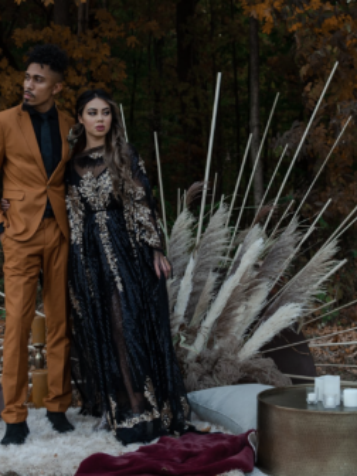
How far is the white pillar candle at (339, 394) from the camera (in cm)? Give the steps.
Endpoints: (336, 375), (339, 404)
Actual span ≈ 10.7 cm
Apparent span = √((339 - 336)² + (404 - 375)²) = 29 px
Focal length ≈ 780 px
Depth = focal length × actual span / apparent span = 780 × 10.7 / 29 = 287.8 cm
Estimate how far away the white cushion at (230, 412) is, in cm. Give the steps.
Endpoints: (187, 396), (272, 387)
Actual span ≈ 37.2 cm
Apparent span = √((272 - 187)² + (396 - 387)²) = 85 px
Depth = focal length × actual span / apparent span = 780 × 37.2 / 85 = 341.4 cm
